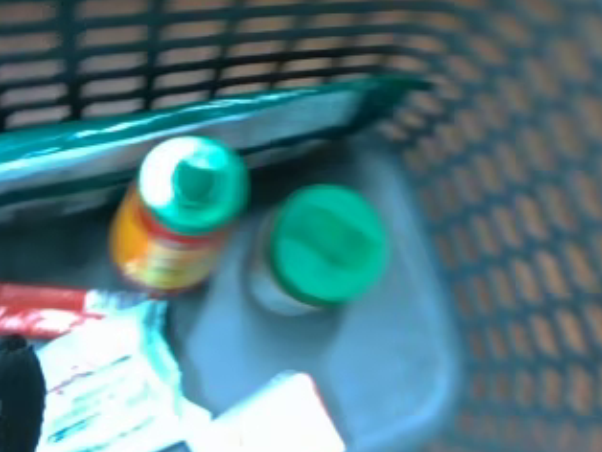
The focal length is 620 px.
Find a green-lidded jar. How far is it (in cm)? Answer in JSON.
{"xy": [323, 242], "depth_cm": 34.1}
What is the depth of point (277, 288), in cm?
34.7
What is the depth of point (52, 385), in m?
0.087
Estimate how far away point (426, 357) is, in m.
0.428
